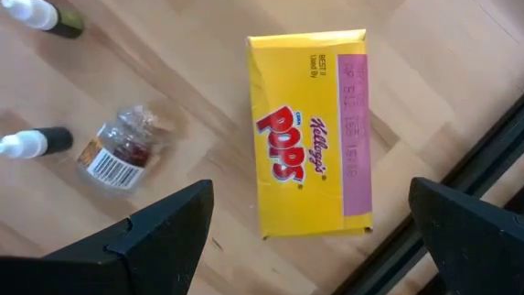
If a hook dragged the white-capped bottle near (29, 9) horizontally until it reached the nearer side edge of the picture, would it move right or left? left
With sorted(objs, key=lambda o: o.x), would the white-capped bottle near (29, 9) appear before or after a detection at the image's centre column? before
